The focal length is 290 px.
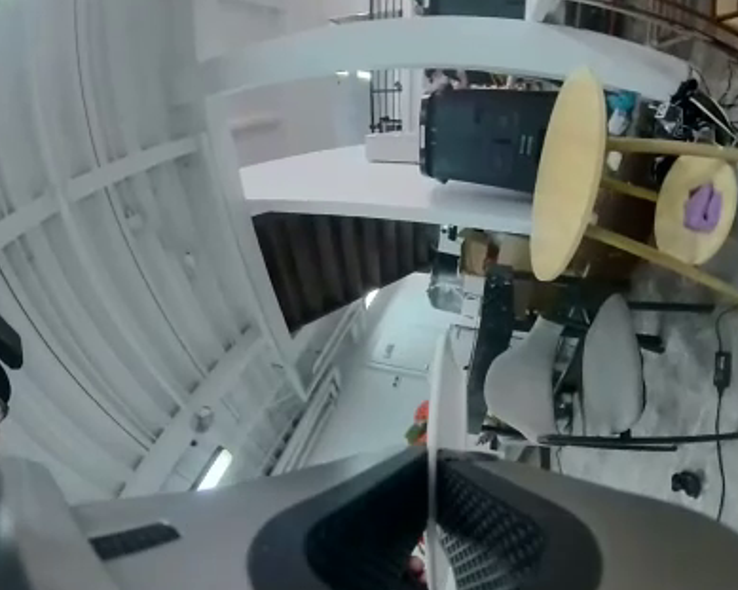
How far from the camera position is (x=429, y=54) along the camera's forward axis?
0.959m

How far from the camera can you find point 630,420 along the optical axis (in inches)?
18.51

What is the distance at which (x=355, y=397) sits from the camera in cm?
372.4

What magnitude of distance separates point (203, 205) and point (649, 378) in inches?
107.64

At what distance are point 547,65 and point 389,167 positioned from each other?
1.769 metres

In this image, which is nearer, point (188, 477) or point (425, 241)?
point (188, 477)

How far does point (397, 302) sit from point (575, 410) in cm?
362.7

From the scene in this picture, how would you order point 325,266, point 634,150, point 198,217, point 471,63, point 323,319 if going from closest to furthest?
point 634,150 → point 471,63 → point 198,217 → point 325,266 → point 323,319

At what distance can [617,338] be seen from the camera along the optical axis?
601 mm

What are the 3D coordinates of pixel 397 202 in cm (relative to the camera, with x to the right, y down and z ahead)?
(15.9, -56.1, 168.5)

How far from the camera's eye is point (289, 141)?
635.9cm

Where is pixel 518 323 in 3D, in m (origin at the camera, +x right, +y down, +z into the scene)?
(0.605, 0.117, 1.056)

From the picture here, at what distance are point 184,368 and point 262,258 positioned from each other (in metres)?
1.020

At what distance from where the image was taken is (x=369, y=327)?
15.397ft

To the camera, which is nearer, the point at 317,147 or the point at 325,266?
the point at 325,266

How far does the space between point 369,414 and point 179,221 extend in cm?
289.2

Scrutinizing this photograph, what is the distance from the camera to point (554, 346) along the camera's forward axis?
0.924 m

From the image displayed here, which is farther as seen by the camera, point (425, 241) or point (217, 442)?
point (425, 241)

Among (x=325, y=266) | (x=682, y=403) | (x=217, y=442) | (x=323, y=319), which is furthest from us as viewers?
(x=323, y=319)

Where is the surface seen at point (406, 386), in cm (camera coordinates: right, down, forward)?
(48.7, 123.6, 376.0)

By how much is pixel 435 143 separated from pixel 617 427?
154.8 centimetres

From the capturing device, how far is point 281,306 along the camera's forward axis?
2753mm

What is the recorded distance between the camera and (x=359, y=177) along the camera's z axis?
224.6 cm
